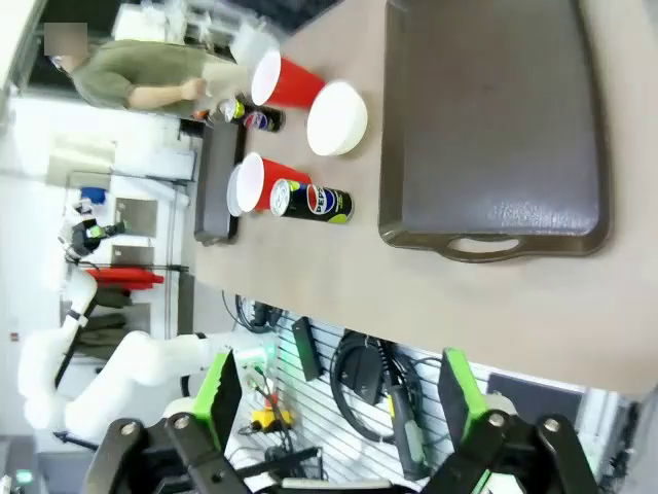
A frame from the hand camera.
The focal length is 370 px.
Query: Grasp planning: width of the can at (293, 200)?
Result: 4.9 cm
Query: Estimate the camera's range to the can at (293, 200).
Result: 49.1 cm
Query: The can at (293, 200) — real length?
Result: 12.4 cm
